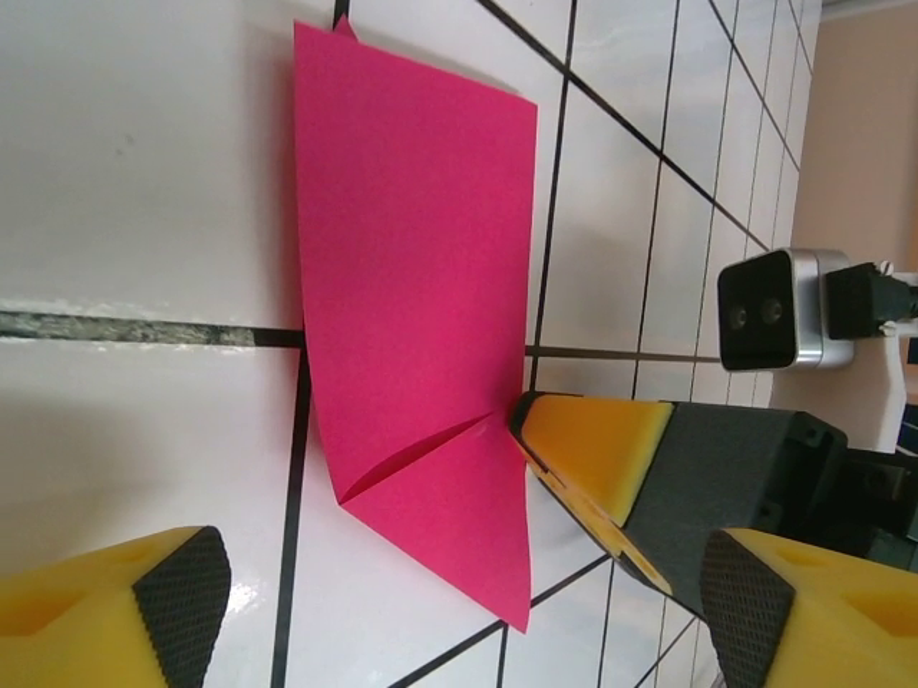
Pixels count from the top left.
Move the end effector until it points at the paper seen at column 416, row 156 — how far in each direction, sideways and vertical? 0.012 meters to the left, 0.052 meters up
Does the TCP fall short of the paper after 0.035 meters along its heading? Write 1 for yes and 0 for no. 1
